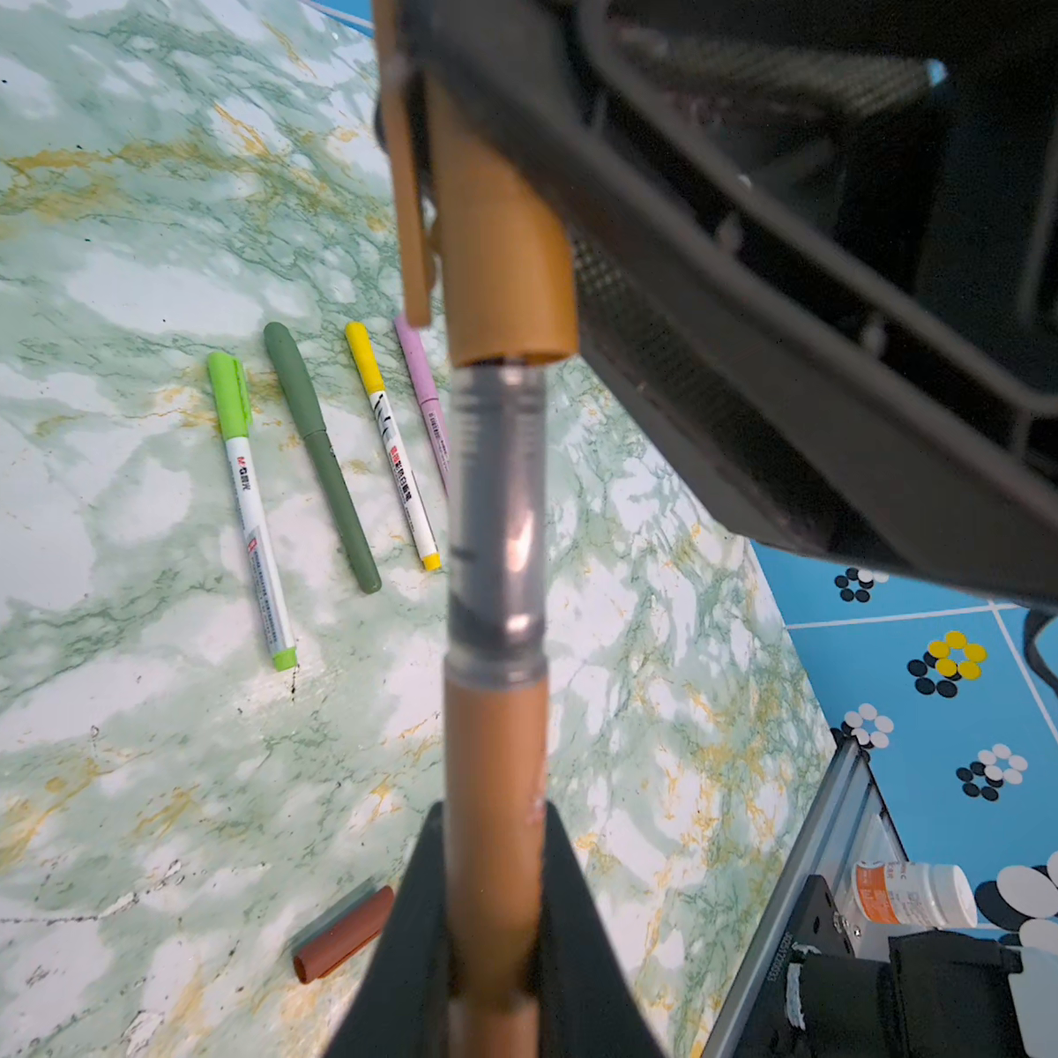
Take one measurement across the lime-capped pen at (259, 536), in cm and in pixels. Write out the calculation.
Actual span ≈ 13.9 cm
Endpoints: (222, 352), (286, 669)
Apparent span = √((286 - 222)² + (669 - 352)²) = 323 px
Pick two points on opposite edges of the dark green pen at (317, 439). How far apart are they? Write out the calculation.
Actual span ≈ 13.9 cm
Endpoints: (272, 322), (376, 590)
Apparent span = √((376 - 272)² + (590 - 322)²) = 287 px
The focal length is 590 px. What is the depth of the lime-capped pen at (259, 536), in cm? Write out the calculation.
Depth = focal length × actual span / apparent span = 590 × 13.9 / 323 = 25.4 cm
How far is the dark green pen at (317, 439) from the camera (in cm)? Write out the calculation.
Depth = focal length × actual span / apparent span = 590 × 13.9 / 287 = 28.6 cm
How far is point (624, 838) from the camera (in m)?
0.364
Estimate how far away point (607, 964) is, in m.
0.062
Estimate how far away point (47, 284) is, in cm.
24.4
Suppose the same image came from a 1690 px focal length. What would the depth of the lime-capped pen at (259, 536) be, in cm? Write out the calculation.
Depth = focal length × actual span / apparent span = 1690 × 13.9 / 323 = 72.7 cm
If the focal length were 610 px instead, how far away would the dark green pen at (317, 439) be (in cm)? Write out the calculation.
Depth = focal length × actual span / apparent span = 610 × 13.9 / 287 = 29.5 cm
